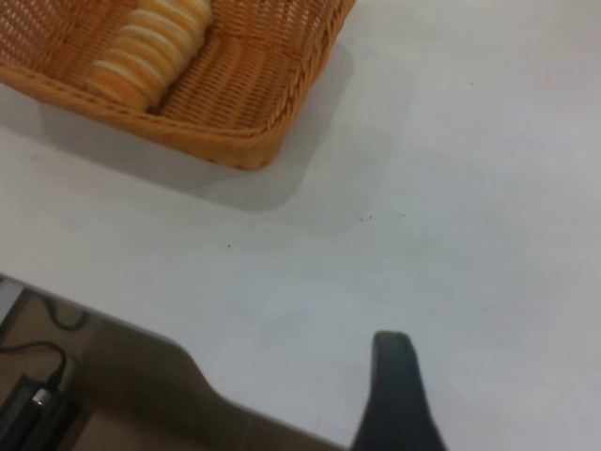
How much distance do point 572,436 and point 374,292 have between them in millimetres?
173

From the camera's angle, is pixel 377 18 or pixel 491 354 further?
pixel 377 18

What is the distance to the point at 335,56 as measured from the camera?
1.860 feet

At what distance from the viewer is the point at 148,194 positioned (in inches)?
19.72

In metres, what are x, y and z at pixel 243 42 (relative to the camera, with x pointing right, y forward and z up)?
(-0.050, 0.551, 0.180)

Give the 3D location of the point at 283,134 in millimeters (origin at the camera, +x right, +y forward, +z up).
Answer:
(-9, 417, 70)

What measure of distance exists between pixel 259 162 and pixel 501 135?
22.6cm

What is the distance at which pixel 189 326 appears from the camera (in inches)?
17.70

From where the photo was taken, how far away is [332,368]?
0.434m

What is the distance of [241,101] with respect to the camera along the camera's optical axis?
0.520 meters

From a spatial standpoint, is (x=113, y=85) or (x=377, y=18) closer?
(x=113, y=85)

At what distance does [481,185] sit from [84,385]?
1.145 metres

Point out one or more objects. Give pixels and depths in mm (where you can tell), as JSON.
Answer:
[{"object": "basket", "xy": [254, 132], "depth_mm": 405}, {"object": "bread", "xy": [150, 52], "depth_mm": 488}, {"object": "black cable", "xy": [57, 375]}]

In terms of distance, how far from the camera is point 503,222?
1.594 ft

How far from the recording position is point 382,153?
51.7 cm

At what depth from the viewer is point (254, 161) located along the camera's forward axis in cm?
46.2

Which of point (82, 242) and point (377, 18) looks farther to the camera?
point (377, 18)

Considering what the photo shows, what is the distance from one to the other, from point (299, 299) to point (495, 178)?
0.206 m
